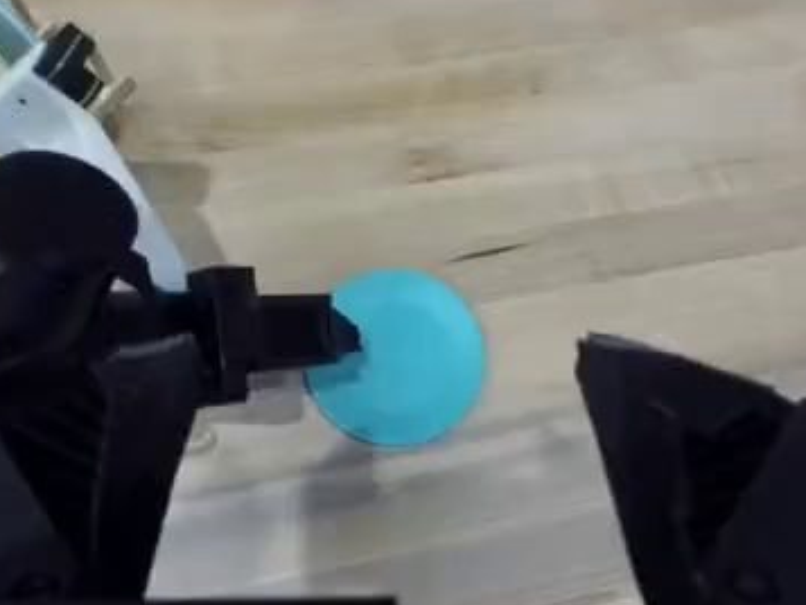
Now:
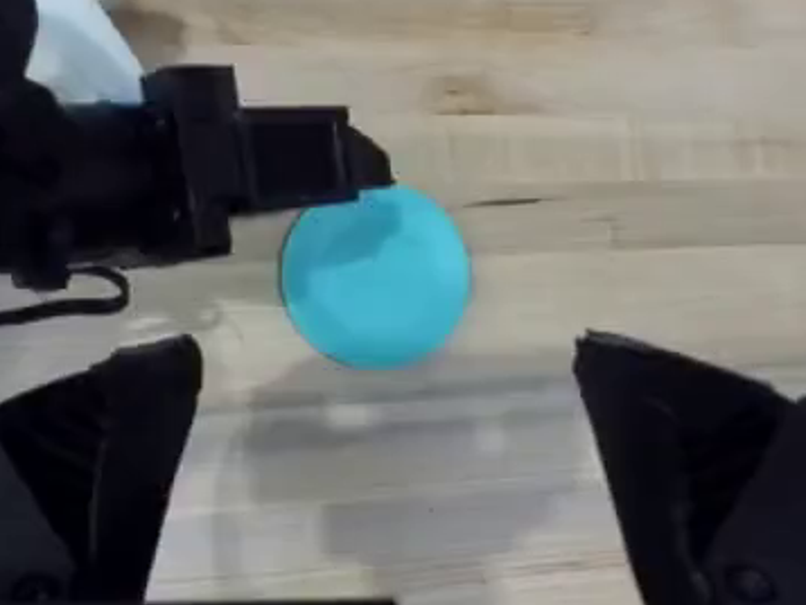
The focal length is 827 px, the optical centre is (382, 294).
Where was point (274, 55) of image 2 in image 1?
[251, 155]
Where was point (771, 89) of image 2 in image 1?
[717, 114]
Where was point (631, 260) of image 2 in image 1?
[613, 290]
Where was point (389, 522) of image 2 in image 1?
[418, 575]
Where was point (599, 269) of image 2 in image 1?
[584, 303]
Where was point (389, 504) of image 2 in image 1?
[416, 557]
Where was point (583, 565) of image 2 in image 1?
[619, 593]
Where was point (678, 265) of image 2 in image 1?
[660, 287]
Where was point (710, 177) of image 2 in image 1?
[675, 202]
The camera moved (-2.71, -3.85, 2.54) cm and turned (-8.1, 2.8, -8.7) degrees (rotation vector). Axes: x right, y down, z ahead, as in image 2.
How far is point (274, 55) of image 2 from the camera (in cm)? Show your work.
Match in image 1: (251, 155)
Lens distortion: small
Corrected for the turn = (251, 155) rotated by (8.1, -2.8, 8.7) degrees = (236, 7)
Shift in y = 7 - 55 = -48 px
Pixels from centre = 7 - 294 = -287 px
Depth = (focal length * move down - pixels from centre * move ahead) / shift = (827 * (-3.85) - (-287) * 2.54) / (-48) = (-3183.95 - (-728.98)) / (-48) = -2454.97 / (-48) = 51.1 cm
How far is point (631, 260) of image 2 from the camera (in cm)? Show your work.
Match in image 1: (613, 290)
Lens distortion: small
Corrected for the turn = (613, 290) rotated by (8.1, -2.8, 8.7) degrees = (578, 205)
Shift in y = 205 - 260 = -55 px
Pixels from centre = 205 - 294 = -89 px
Depth = (focal length * move down - pixels from centre * move ahead) / shift = (827 * (-3.85) - (-89) * 2.54) / (-55) = (-3183.95 - (-226.06)) / (-55) = -2957.89 / (-55) = 53.8 cm
